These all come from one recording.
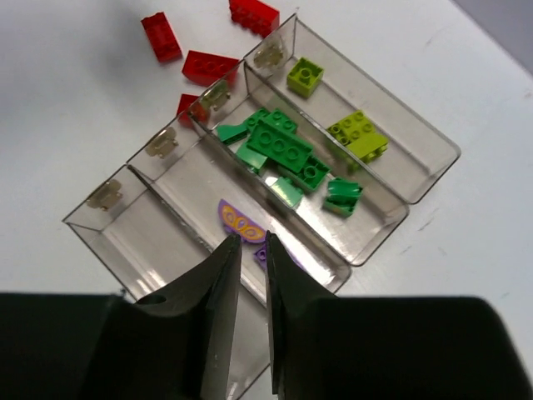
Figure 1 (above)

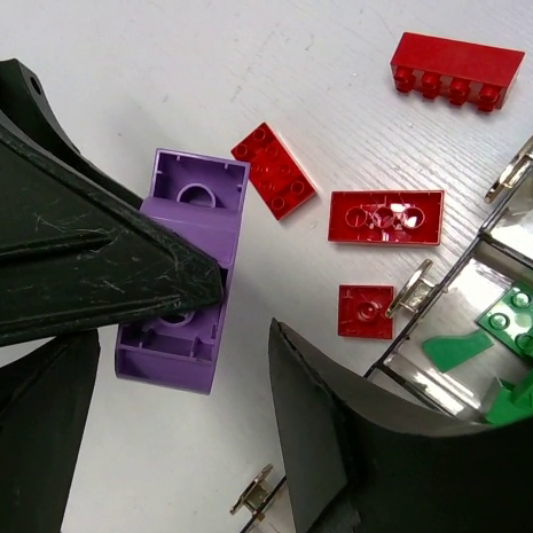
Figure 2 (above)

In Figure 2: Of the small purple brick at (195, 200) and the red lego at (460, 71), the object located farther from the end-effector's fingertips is the red lego.
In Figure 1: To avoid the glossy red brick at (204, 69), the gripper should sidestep right.
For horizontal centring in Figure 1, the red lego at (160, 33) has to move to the right.
